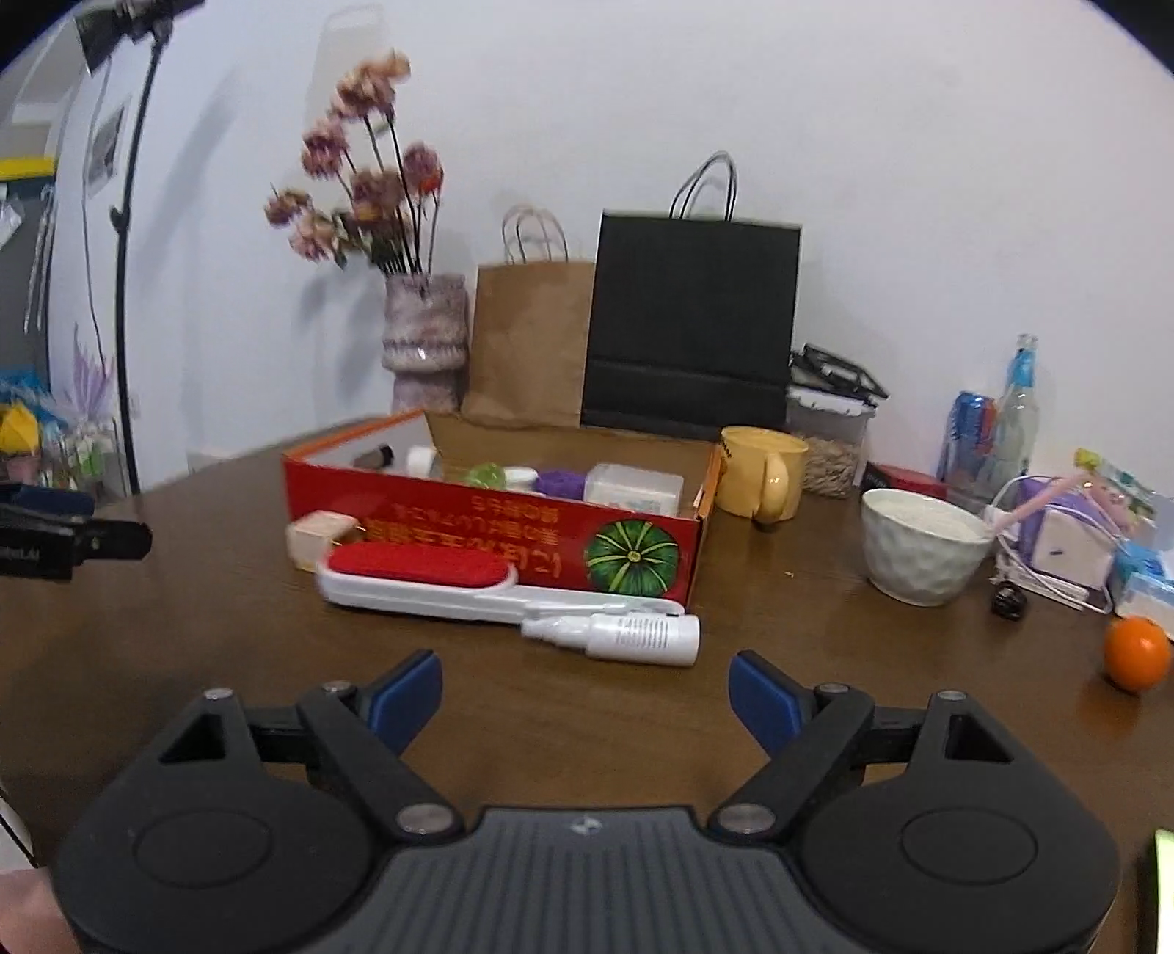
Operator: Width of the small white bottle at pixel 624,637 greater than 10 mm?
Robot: yes
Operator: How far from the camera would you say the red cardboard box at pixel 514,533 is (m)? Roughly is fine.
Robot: 0.35 m
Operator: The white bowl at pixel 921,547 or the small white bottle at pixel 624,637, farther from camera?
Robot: the white bowl
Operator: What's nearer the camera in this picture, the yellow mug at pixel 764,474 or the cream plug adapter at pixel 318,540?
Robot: the cream plug adapter
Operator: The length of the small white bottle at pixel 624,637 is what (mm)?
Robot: 99 mm
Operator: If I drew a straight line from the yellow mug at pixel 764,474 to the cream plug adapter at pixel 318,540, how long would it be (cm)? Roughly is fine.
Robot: 40 cm
